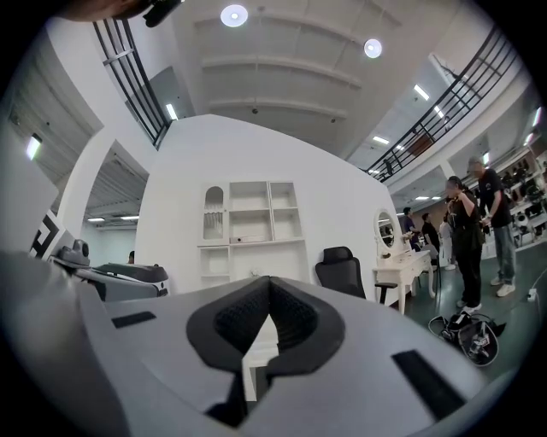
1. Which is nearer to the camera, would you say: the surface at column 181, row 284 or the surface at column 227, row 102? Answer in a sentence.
The surface at column 181, row 284 sits closer.
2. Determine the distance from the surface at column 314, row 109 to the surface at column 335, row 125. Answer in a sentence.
I get 1.24 metres.
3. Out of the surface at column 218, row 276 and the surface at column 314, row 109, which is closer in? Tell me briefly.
The surface at column 218, row 276.
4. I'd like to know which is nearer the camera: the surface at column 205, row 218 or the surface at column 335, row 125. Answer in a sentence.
The closer one is the surface at column 205, row 218.
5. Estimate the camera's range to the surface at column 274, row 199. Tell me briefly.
1.58 metres or so.
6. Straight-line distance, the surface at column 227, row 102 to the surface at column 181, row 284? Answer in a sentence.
It comes to 5.85 metres.
